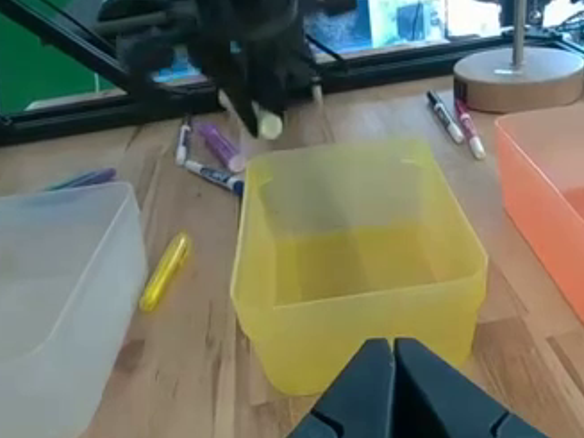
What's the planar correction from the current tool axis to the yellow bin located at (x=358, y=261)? The sideways and vertical offset from the gripper's axis to the yellow bin located at (x=358, y=261) is 0.3 centimeters right and 8.7 centimeters down.
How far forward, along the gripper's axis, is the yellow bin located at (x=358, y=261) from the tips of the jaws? 28.9 centimeters or so.
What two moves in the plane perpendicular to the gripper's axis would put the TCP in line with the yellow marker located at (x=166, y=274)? The gripper should go 13.3 centimeters left and 9.6 centimeters down.
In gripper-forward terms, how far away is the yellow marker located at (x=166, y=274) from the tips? Close to 28.7 centimeters.
